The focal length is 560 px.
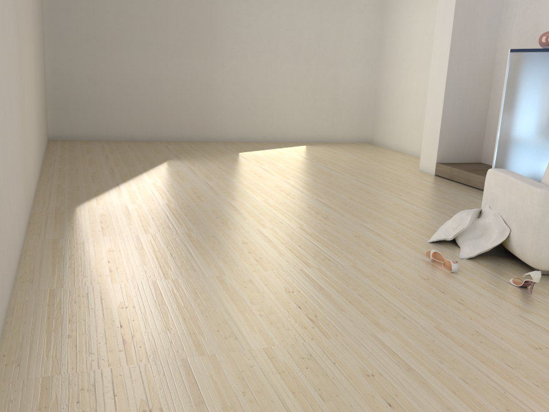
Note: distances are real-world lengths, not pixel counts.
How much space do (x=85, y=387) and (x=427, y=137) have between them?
5.98 metres

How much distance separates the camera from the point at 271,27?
8962 millimetres

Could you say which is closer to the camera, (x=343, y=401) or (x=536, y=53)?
(x=343, y=401)

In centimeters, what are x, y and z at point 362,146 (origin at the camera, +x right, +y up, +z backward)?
(153, 104, -958)

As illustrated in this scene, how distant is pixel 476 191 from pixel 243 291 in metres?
3.99

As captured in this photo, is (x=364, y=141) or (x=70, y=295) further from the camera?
(x=364, y=141)

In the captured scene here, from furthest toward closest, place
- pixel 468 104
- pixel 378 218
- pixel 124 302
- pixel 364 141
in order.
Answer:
pixel 364 141
pixel 468 104
pixel 378 218
pixel 124 302

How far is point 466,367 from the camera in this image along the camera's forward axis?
93.9 inches

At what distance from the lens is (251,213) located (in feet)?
15.5

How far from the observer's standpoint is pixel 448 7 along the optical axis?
22.0ft

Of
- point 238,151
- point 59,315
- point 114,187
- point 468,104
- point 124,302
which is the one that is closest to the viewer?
point 59,315

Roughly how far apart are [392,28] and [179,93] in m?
3.69

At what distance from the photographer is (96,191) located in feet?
17.2

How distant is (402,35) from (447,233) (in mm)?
5696

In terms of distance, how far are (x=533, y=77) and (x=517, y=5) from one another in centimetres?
157

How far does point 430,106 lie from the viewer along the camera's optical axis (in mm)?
7114

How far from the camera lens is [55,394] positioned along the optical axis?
206 cm

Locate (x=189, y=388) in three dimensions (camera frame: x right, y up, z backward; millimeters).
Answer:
(-323, -697, -2134)

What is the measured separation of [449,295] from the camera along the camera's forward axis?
3178 millimetres

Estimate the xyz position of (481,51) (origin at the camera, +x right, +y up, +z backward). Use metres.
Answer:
(2.59, 1.94, -6.87)

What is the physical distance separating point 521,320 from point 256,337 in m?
1.41

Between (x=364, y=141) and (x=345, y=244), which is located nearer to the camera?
(x=345, y=244)

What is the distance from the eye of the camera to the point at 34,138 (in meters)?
5.01
